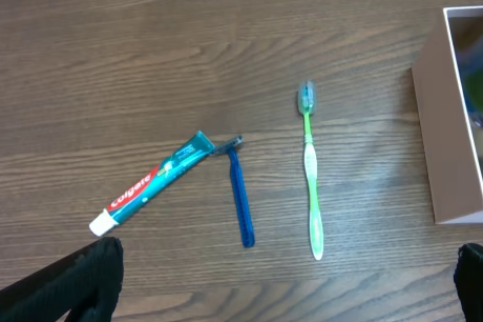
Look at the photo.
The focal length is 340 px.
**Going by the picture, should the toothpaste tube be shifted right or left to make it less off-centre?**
Right.

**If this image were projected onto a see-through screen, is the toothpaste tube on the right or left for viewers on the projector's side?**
Left.

